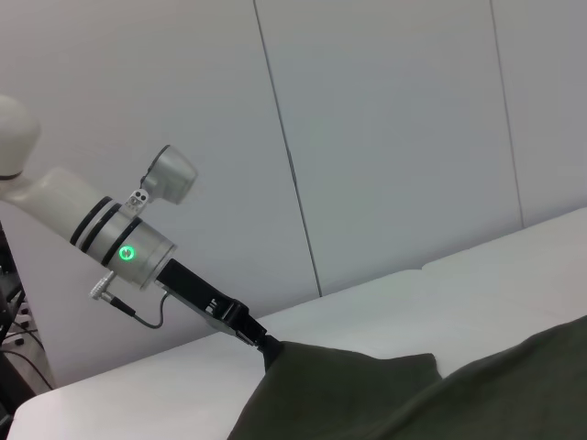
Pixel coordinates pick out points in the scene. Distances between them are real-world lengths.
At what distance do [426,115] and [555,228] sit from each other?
0.288 metres

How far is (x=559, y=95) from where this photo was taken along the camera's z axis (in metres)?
0.950

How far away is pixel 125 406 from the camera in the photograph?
0.648 metres

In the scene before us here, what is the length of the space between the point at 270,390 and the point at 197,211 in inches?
12.55

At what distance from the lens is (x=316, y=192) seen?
0.845m

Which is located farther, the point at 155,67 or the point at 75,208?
the point at 155,67

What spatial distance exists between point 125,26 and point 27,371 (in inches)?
71.81

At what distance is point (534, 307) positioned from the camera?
0.651 m

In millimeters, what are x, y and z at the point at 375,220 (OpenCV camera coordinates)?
(122, -3, 884)

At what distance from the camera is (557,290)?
2.248 feet

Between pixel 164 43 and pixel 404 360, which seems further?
pixel 164 43

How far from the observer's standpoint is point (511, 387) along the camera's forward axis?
0.500 meters

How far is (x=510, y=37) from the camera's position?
90.6cm

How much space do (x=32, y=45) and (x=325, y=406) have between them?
1.838 ft

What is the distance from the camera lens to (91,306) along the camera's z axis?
77.8 centimetres

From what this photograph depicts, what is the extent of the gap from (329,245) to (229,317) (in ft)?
1.070

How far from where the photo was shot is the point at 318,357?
605mm

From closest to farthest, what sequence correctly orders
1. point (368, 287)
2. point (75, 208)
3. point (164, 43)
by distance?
point (75, 208) → point (164, 43) → point (368, 287)

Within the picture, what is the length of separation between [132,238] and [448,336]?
361mm

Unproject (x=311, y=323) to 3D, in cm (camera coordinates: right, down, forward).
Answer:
(1.7, 13.9, 76.5)

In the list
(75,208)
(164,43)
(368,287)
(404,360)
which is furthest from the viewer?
(368,287)

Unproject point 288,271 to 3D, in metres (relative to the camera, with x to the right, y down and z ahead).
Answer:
(-0.016, 0.077, 0.854)

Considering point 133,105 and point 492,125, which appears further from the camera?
point 492,125
